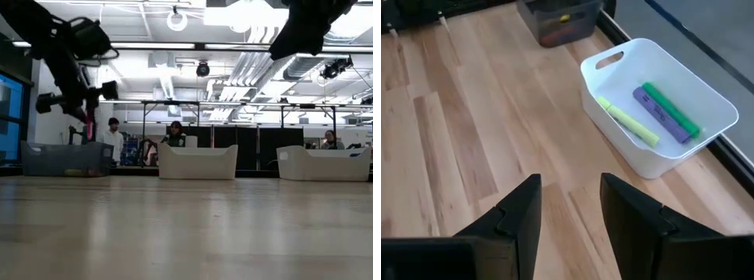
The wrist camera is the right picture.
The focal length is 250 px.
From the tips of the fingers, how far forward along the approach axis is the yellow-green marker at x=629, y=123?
11 inches.
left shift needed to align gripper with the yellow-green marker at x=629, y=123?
No.
